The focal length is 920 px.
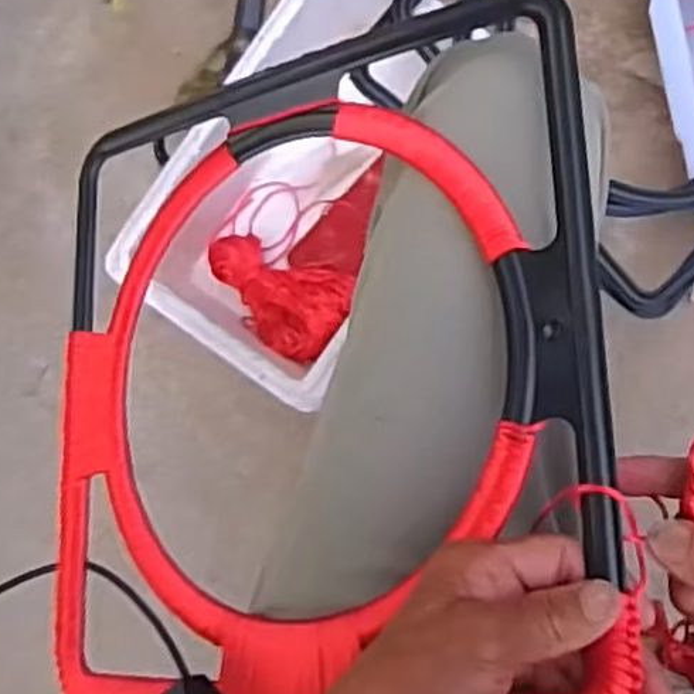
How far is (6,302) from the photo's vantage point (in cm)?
98.3

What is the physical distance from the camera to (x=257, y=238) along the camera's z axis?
864mm

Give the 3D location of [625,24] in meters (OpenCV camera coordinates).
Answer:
(0.270, -0.312, 0.849)

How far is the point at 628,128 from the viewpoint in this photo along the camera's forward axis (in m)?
0.840

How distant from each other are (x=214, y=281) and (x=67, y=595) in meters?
0.408

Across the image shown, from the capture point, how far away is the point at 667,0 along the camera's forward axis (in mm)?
747

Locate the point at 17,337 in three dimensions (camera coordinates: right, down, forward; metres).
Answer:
(-0.331, -0.012, 0.990)

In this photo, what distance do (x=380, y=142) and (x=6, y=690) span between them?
2.410ft

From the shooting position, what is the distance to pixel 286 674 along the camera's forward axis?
428 mm

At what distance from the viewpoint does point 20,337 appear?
3.250 feet

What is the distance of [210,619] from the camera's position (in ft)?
1.516

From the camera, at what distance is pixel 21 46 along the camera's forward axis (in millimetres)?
969

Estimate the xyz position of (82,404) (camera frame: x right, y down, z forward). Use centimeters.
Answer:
(-14.7, 3.1, 54.6)

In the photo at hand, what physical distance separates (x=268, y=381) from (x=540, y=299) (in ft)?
1.304

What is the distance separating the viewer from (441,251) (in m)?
0.419

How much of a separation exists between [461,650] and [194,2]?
2.539ft
